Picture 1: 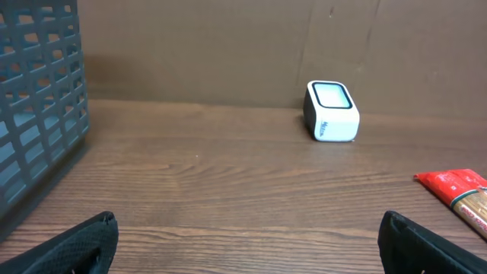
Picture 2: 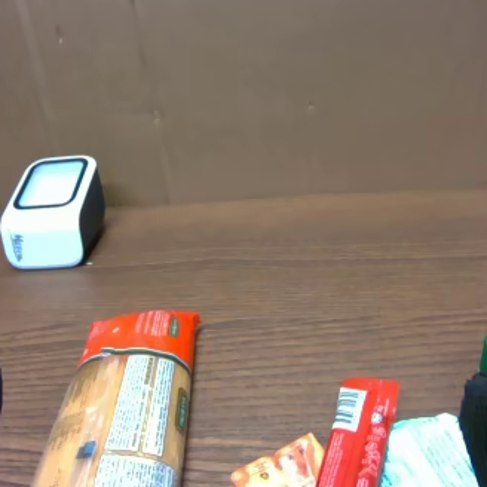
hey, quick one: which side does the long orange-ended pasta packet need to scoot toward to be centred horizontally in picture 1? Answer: left
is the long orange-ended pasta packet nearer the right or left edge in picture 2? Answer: left
